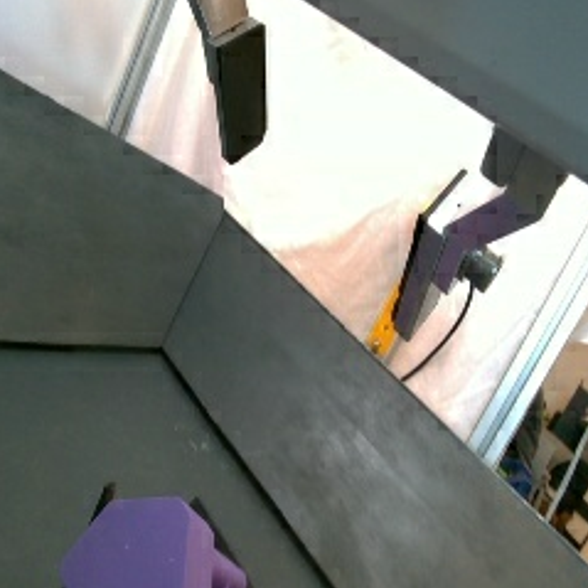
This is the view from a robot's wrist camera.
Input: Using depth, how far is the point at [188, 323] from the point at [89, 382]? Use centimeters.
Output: 16.1
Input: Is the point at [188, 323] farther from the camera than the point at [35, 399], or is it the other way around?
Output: point at [188, 323]
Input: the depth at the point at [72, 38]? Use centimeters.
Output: 83.0
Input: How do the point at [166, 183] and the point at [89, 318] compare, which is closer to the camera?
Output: point at [89, 318]
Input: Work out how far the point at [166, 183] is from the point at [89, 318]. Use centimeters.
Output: 19.2
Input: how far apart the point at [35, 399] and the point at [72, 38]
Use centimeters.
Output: 73.6
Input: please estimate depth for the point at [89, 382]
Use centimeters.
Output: 40.1
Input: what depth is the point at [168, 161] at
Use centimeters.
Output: 87.4
